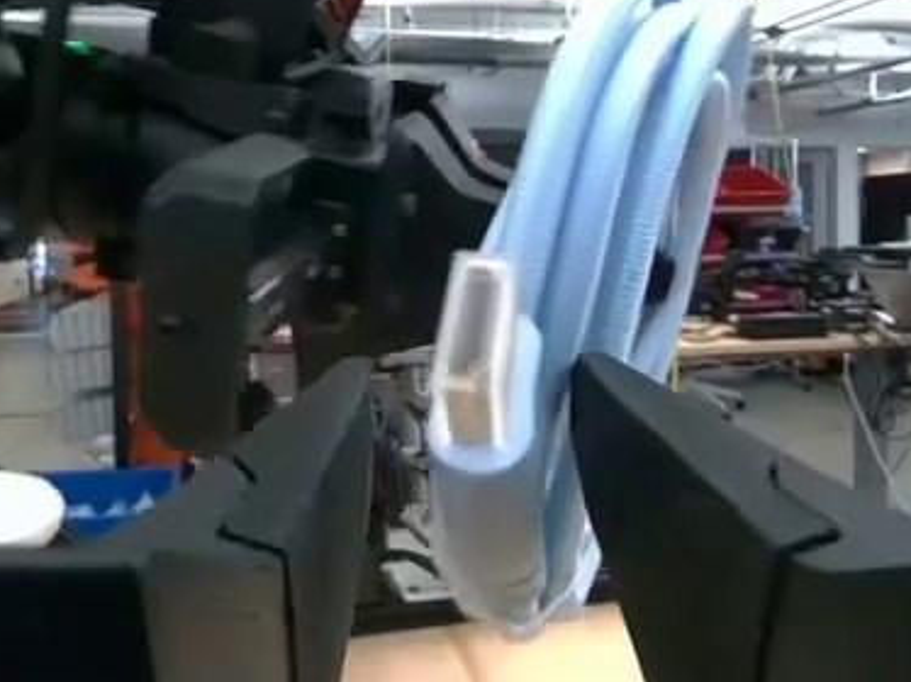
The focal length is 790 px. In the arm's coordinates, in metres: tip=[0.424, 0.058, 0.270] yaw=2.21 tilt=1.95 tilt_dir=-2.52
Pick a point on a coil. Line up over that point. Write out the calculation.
Coil: at (597, 222)
Where the gripper would land: (482, 582)
Offset right in the image ≈ 0.016 m
Offset up in the image ≈ -0.008 m (measured parallel to the ground, though from here the point appears above the landing spot)
Image right, in the arm's axes = (cos(yaw), sin(yaw)) = (cos(2.21), sin(2.21)) = (-0.597, 0.803)
Image up, in the arm's axes = (-sin(yaw), cos(yaw)) = (-0.803, -0.597)
Move = offset right × image right + offset up × image up = 0.016 × (-0.597, 0.803) + (-0.008) × (-0.803, -0.597) = (-0.003, 0.018) m
New position = tip + move = (0.424, 0.058) + (-0.003, 0.018) = (0.421, 0.076) m
Distance to move = √((-0.003)² + 0.018²) = 0.018 m
Lined up to begin with (within 0.02 m)? 0.018 < 0.02, so yes
